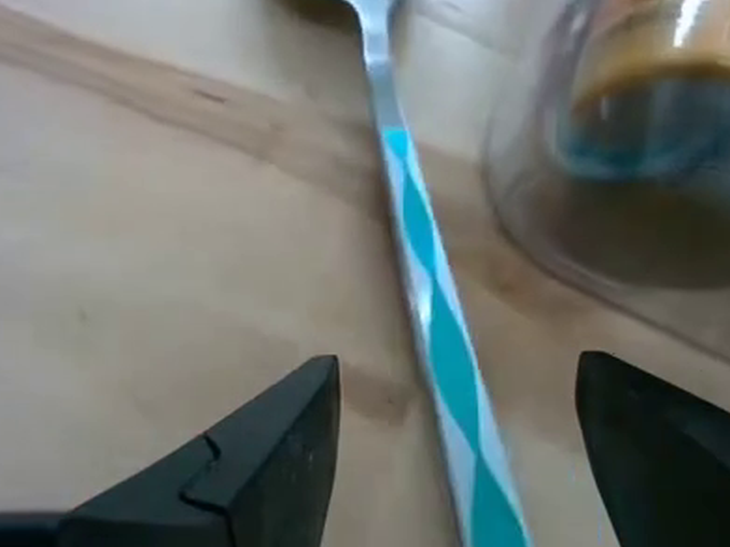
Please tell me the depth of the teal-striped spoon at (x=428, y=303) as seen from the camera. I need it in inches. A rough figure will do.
approximately 5 in
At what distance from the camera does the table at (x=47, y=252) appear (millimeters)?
approximately 125 mm
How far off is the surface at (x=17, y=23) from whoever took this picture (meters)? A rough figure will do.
approximately 0.14 m
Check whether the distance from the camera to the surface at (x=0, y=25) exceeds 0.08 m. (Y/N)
Y
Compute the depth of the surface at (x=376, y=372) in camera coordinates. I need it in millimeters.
approximately 127 mm
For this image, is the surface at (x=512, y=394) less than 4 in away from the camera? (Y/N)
N
